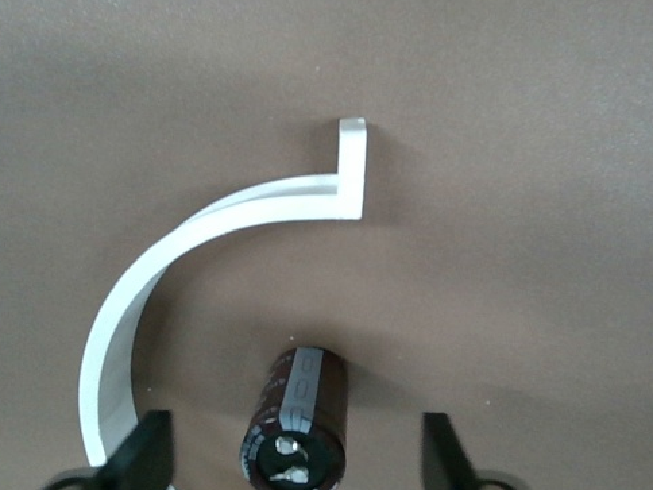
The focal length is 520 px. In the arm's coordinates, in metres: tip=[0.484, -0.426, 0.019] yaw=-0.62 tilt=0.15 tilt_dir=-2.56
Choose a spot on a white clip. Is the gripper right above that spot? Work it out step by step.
White clip: pixel (154, 276)
Spot straight below the gripper: (296, 450)
Error right in the image ≈ -0.041 m
Error up in the image ≈ 0.056 m
Image right, in the arm's axes = (cos(yaw), sin(yaw)) = (cos(-0.62), sin(-0.62)) = (0.814, -0.581)
Image up, in the arm's axes = (-sin(yaw), cos(yaw)) = (0.581, 0.814)
Move = error right * image right + error up * image up = -0.041 * (0.814, -0.581) + 0.056 * (0.581, 0.814) = (-0.001, 0.069) m
Target = tip + move = (0.484, -0.426) + (-0.001, 0.069) = (0.483, -0.357) m
Distance to move = sqrt((-0.001)^2 + 0.069^2) = 0.069 m
Lined up (within 0.02 m)? 0.069 >= 0.02, so no
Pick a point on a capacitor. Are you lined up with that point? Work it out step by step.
Capacitor: pixel (298, 425)
Spot straight below the gripper: (296, 450)
Error right in the image ≈ 0.003 m
Error up in the image ≈ 0.020 m
Image right, in the arm's axes = (cos(yaw), sin(yaw)) = (cos(-0.62), sin(-0.62)) = (0.814, -0.581)
Image up, in the arm's axes = (-sin(yaw), cos(yaw)) = (0.581, 0.814)
Move = error right * image right + error up * image up = 0.003 * (0.814, -0.581) + 0.020 * (0.581, 0.814) = (0.014, 0.015) m
Target = tip + move = (0.484, -0.426) + (0.014, 0.015) = (0.498, -0.411) m
Distance to move = sqrt(0.014^2 + 0.015^2) = 0.021 m
Lined up (within 0.02 m)? 0.021 >= 0.02, so no
